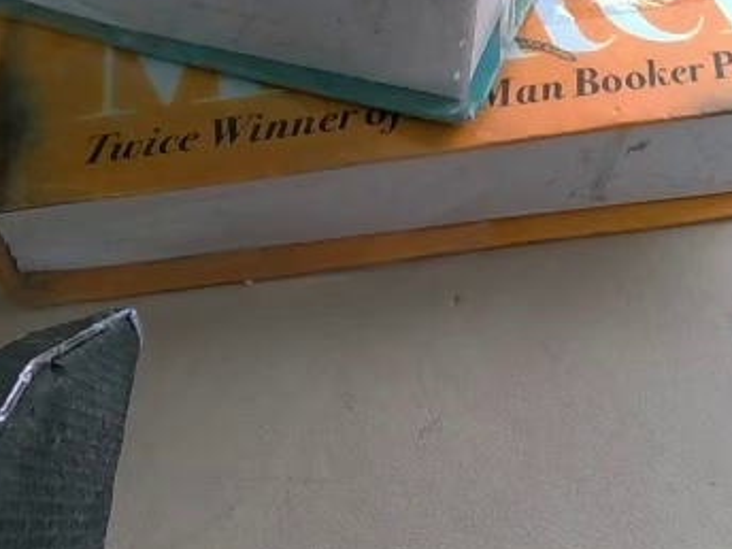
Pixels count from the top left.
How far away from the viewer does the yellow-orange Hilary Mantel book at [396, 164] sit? That's 0.151 m.
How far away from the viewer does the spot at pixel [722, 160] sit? That's 0.163 m.
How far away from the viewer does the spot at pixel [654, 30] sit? That's 0.166 m.
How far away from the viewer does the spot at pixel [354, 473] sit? That's 0.136 m.
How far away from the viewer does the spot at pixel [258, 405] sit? That's 0.142 m.
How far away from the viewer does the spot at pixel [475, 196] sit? That's 0.162 m.
